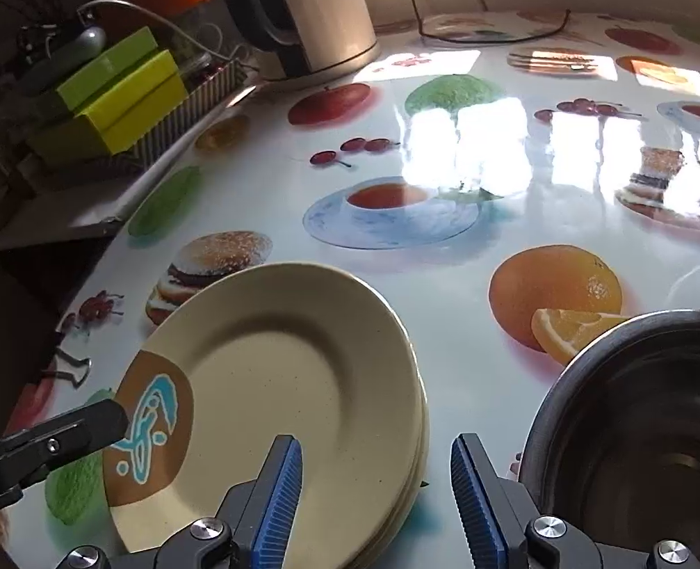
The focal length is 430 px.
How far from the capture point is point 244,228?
0.965 ft

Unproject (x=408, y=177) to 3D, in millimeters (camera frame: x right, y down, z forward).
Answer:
(38, -71, 275)

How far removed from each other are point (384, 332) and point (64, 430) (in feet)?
0.434

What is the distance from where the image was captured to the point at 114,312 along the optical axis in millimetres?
289

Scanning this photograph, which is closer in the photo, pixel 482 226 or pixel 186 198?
pixel 482 226

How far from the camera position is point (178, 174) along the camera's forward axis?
395 millimetres

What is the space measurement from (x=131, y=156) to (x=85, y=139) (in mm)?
92

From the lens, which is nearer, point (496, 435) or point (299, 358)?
point (496, 435)

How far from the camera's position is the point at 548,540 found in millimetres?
64

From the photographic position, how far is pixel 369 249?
0.786ft

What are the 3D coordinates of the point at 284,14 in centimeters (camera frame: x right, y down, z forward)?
(-7.0, -28.0, 37.5)

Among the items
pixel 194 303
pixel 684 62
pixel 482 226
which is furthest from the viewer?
pixel 684 62

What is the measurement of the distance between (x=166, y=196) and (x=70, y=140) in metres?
0.254

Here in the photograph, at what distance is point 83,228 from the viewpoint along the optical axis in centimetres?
43.4

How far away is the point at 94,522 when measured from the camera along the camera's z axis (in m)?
0.179

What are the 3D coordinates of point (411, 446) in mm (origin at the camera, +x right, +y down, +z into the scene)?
(20, 51, 128)

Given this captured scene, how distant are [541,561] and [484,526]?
1.5cm

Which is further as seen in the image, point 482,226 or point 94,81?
point 94,81

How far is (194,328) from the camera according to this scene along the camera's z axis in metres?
0.199

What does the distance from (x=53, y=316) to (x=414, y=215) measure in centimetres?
105.6

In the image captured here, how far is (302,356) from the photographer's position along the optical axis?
0.176 m

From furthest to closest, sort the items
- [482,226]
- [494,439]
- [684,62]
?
[684,62]
[482,226]
[494,439]

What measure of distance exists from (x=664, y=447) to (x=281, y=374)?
0.157 m
